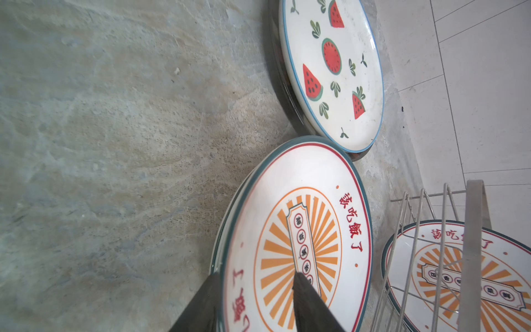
Give the two-axis move, ignoring depth, that centers the gripper on the dish rack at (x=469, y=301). (in cm) A rough figure will do. Count right and down as positive.
(+21, +9)

Suppose you drive the end effector forward by 40 centimeters. Would you still come up short of the plate at (x=329, y=46)? Answer yes or no.
no

The gripper needs to line up with the plate at (x=329, y=46); what side-to-side move does that take? (in cm) A rough figure will do. Positive means right.
+9

How far ahead, along the approach direction, is the dish rack from the gripper fingers? (in cm) A rough figure will do.
5

